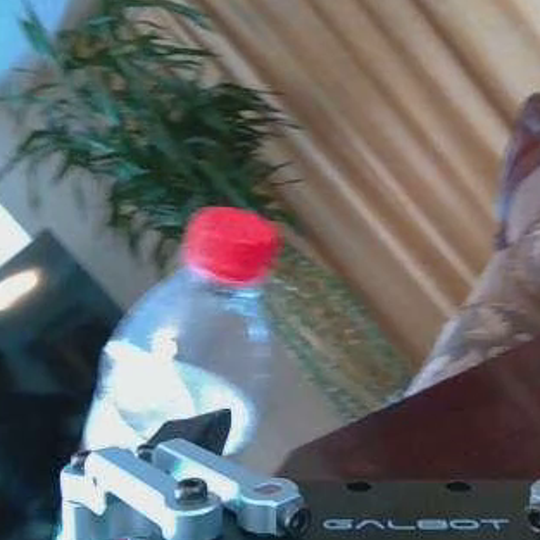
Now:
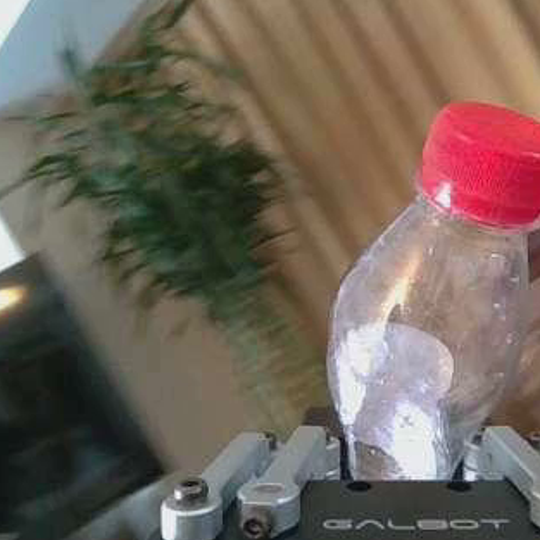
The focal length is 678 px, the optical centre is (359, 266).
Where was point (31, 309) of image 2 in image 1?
[56, 286]
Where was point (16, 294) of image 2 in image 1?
[36, 274]
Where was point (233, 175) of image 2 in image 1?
[221, 116]
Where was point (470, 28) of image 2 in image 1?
out of view
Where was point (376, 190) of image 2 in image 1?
[366, 107]
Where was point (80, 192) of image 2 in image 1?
[73, 162]
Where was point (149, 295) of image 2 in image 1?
[162, 252]
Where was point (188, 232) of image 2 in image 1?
[187, 182]
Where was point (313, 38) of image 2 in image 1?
out of view
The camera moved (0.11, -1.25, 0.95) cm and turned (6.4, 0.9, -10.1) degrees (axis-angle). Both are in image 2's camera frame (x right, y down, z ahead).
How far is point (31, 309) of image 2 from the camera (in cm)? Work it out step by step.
In image 1: (56, 286)
Lens distortion: small
With the camera's turn undone = (56, 286) rotated by (-6.4, -0.9, 10.1) degrees = (36, 307)
Disparity in x = 36 - 31 = 5 px, too small to triangulate
Estimated depth ≈ 237.2 cm
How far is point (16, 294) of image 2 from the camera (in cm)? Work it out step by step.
In image 1: (36, 274)
Lens distortion: small
With the camera's turn undone = (36, 274) rotated by (-6.4, -0.9, 10.1) degrees = (19, 292)
Disparity in x = 19 - 16 = 3 px, too small to triangulate
Estimated depth ≈ 236.4 cm
